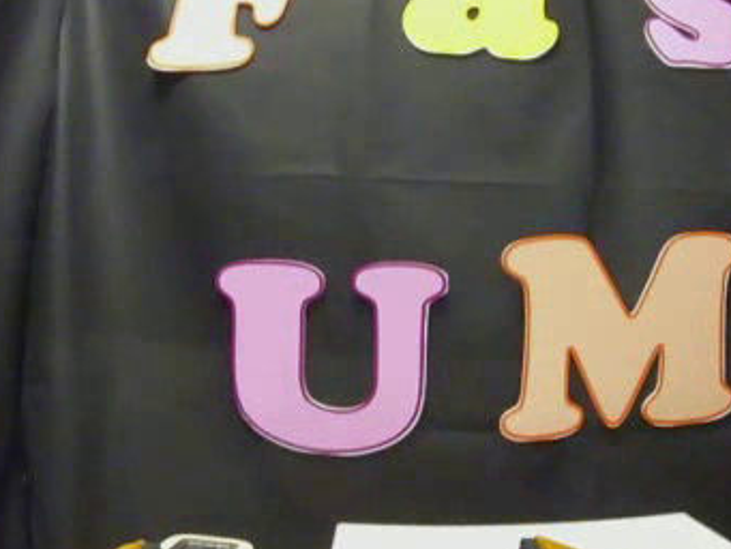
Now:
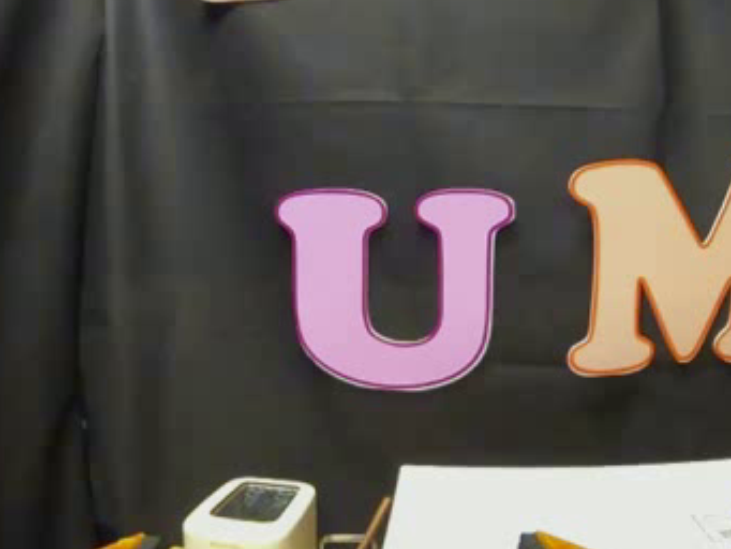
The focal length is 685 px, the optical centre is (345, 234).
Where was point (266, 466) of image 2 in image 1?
[204, 525]
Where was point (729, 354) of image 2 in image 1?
[658, 418]
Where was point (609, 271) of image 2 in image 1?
[540, 341]
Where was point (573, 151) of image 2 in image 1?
[506, 225]
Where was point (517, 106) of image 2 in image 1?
[453, 182]
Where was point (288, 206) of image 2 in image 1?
[228, 276]
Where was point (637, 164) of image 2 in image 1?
[568, 238]
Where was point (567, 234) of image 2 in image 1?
[498, 307]
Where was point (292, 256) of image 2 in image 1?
[231, 324]
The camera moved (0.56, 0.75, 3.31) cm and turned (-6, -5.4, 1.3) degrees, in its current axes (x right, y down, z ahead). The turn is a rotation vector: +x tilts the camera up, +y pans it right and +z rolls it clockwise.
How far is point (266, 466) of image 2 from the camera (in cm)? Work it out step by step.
Match in image 1: (204, 525)
Lens distortion: too large to triangulate
Depth ≈ 89.2 cm
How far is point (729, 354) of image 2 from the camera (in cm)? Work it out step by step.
Match in image 1: (658, 418)
Lens distortion: too large to triangulate
Depth ≈ 77.9 cm
